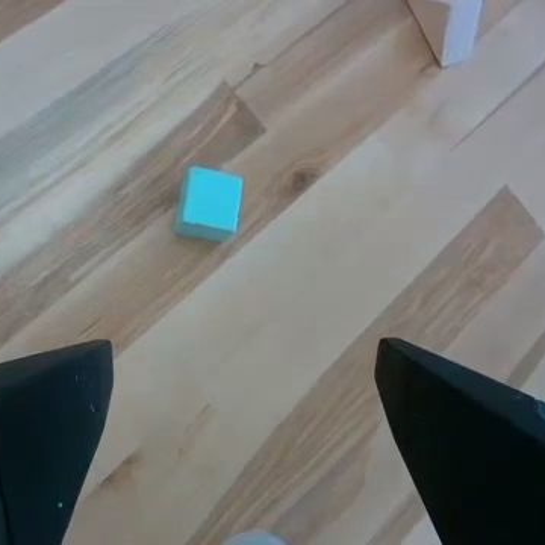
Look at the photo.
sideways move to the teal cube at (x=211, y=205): left: 0.5 centimetres
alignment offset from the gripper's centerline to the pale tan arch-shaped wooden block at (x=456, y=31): right: 15.9 centimetres; up: 9.9 centimetres
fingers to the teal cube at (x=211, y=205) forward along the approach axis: 15.8 centimetres
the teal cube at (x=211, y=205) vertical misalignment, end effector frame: up: 0.3 centimetres
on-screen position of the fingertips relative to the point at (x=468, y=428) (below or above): above
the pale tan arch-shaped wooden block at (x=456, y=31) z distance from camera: 32.3 centimetres
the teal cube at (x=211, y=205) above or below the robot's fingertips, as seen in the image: above
